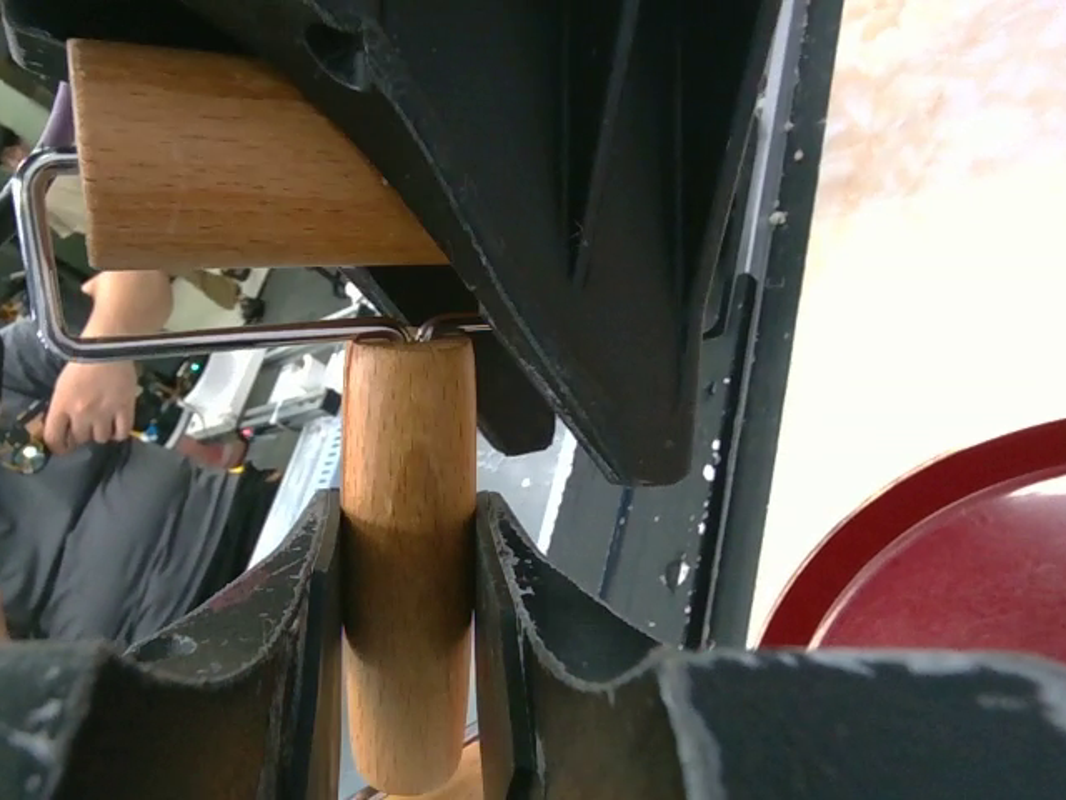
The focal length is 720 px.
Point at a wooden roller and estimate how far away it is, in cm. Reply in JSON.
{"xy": [232, 184], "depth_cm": 9.2}
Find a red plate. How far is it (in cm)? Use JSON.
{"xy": [983, 559], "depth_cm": 30.6}
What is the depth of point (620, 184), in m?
0.111
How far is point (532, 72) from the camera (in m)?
0.098
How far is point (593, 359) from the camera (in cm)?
11.2
